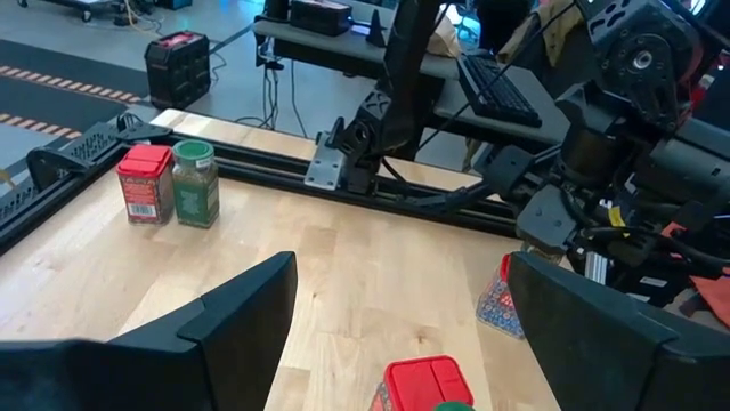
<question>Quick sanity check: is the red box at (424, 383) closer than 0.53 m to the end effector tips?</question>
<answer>yes</answer>
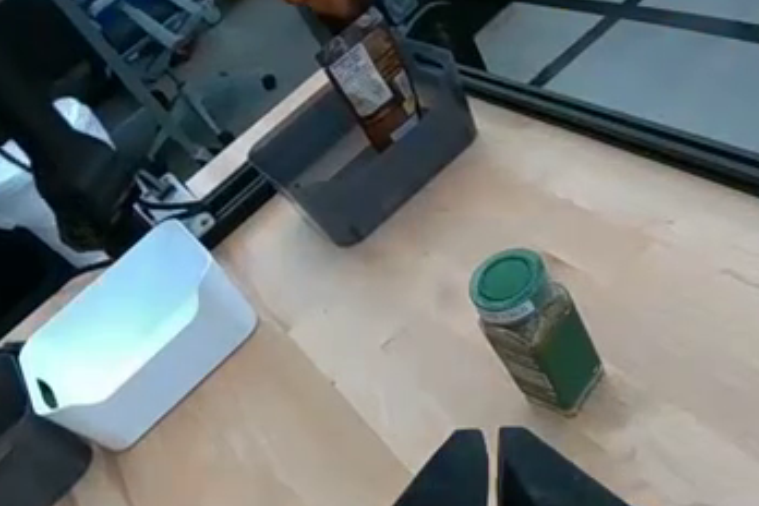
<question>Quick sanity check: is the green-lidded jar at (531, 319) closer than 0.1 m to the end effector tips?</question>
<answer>no</answer>
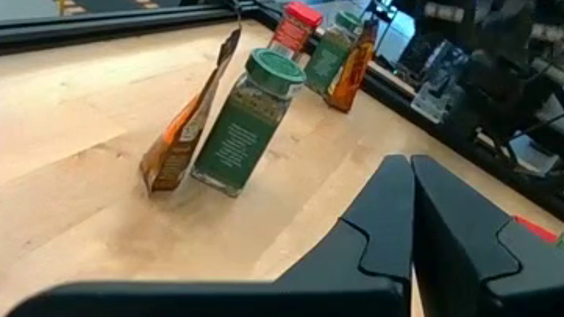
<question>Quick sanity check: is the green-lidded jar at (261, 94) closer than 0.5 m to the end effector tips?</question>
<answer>yes</answer>
